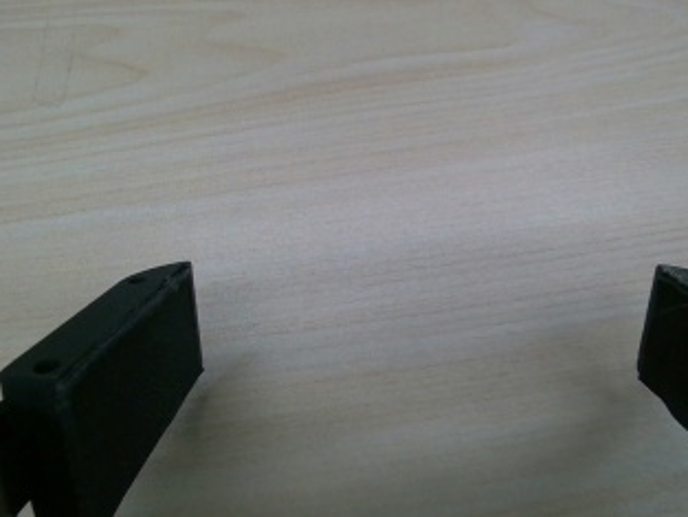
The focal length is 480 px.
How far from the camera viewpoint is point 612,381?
10.1 cm

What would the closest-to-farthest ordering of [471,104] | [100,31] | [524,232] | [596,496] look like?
1. [596,496]
2. [524,232]
3. [471,104]
4. [100,31]

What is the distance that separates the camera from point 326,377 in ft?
0.349

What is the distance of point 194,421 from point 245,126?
0.271ft

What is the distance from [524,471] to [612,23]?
0.476ft

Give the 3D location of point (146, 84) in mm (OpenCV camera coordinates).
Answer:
(-62, -54, 152)

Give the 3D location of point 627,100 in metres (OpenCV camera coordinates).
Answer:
(0.085, -0.047, 0.137)

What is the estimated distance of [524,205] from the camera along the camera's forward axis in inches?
4.85

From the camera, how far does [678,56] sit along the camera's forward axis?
0.144m

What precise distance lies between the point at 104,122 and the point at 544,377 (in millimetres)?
140

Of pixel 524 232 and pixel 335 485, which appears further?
pixel 524 232

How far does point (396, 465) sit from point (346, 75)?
113 millimetres

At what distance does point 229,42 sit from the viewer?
15.9 centimetres

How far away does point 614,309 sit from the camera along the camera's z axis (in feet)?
0.355

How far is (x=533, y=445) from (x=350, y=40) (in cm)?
13.1

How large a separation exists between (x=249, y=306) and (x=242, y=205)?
0.096 ft

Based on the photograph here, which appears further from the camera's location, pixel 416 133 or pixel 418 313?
pixel 416 133

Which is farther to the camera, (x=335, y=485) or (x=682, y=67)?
(x=682, y=67)

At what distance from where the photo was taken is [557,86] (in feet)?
0.461

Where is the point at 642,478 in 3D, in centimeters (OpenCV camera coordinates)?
(6.1, 4.5, 9.2)

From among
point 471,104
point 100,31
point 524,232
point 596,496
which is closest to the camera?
point 596,496

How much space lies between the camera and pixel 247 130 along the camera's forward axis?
5.53 inches

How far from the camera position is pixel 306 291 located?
116 millimetres
